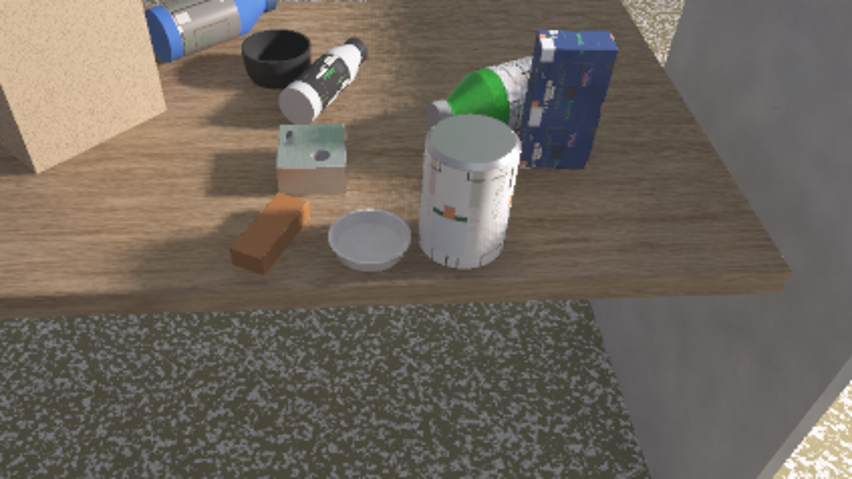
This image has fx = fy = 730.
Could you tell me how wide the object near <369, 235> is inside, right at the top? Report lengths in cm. 6.5 cm
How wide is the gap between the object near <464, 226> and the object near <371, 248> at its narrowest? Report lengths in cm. 0.7 cm
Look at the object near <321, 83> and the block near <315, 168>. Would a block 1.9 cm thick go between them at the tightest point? yes
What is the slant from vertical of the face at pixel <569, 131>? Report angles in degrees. 0 deg
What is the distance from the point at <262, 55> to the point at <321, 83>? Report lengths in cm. 13.8 cm
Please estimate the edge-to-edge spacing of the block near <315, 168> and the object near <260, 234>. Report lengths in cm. 2.1 cm
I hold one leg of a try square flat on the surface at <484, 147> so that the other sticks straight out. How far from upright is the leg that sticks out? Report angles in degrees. 0 deg
